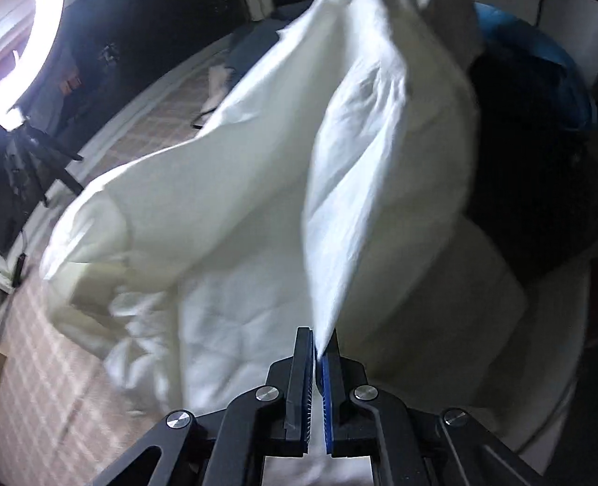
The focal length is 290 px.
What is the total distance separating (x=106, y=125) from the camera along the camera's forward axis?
0.49 meters

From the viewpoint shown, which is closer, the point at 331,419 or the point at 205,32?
the point at 331,419

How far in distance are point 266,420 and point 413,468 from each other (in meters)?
0.04

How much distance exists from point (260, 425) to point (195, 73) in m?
0.68

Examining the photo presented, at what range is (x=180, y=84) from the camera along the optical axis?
20.47 inches

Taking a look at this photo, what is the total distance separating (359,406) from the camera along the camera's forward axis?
0.207ft

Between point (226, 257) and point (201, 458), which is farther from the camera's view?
point (226, 257)

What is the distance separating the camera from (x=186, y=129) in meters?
0.40

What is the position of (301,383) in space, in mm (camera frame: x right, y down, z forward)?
(0, 39, 74)

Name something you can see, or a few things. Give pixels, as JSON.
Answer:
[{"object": "white garment", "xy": [369, 168]}]

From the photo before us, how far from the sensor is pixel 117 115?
1.640ft

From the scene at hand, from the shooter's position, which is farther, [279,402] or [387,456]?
[279,402]

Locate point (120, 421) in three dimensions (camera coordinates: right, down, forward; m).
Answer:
(-0.172, 0.161, 0.192)

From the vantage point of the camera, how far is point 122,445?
0.18 m

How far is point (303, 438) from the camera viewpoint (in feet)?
0.19

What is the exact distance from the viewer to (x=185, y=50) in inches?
22.24

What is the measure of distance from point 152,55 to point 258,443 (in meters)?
0.74

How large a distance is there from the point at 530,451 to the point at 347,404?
0.678 ft
